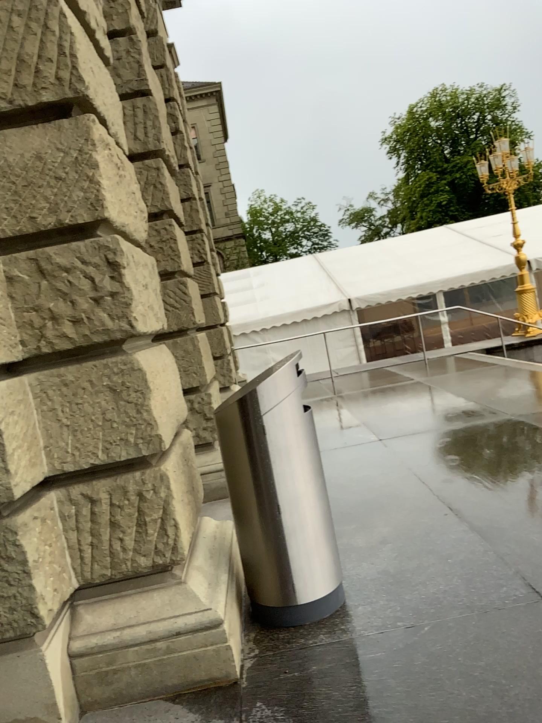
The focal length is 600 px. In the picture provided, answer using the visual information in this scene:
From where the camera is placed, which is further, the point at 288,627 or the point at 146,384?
the point at 288,627

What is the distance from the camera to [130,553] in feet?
8.63

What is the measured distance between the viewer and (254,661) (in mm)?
2654

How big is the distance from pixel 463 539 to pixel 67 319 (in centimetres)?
248

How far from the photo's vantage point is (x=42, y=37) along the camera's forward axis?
246 cm

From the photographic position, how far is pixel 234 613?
2.83 meters

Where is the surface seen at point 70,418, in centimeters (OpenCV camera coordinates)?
(-86, 25, 258)

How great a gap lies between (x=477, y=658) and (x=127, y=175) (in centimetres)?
264

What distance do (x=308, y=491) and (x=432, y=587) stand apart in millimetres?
779

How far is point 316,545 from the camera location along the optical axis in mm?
2969

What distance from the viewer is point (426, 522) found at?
12.5ft

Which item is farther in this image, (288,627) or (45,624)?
(288,627)

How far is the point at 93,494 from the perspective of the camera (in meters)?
2.60

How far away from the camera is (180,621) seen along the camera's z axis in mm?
2547

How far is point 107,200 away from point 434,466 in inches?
135

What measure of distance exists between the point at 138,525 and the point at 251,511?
1.96ft

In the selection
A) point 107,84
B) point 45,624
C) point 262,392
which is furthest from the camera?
point 107,84

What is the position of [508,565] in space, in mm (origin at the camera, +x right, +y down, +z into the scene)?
(1201, 1045, 3072)

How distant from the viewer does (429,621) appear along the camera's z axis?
8.81 feet

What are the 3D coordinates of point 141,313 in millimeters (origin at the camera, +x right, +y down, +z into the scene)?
(-579, -203, 2674)

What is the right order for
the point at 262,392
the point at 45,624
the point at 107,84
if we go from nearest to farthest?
the point at 45,624
the point at 262,392
the point at 107,84

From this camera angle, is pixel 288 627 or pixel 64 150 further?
pixel 288 627

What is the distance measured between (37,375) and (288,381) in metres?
1.13
